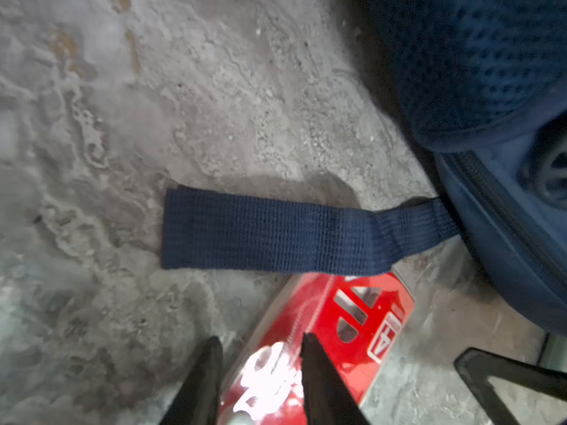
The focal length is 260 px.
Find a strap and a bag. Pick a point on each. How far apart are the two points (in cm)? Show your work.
Strap: pixel (223, 230), depth ≈ 8.8 cm
Bag: pixel (512, 40), depth ≈ 6.9 cm
Gap in the image plane ≈ 9.4 cm
Depth gap = 8.8 - 6.9 = 1.9 cm
Straight-line distance = √(gap in the image plane² + depth gap²) = √(9.4² + 1.9²) = 9.6 cm
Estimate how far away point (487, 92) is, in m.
0.07
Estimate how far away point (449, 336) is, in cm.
17.4
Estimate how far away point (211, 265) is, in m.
0.09
